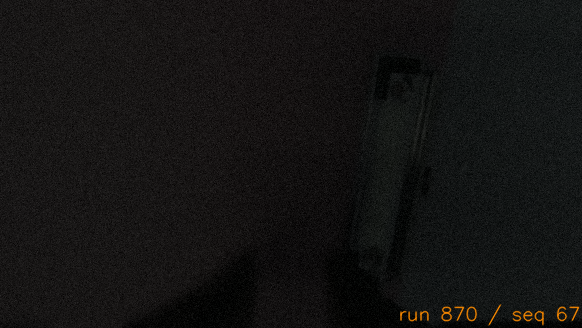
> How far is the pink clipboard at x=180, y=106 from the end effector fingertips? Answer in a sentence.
The distance from the fingertips to the pink clipboard at x=180, y=106 is 6.9 cm.
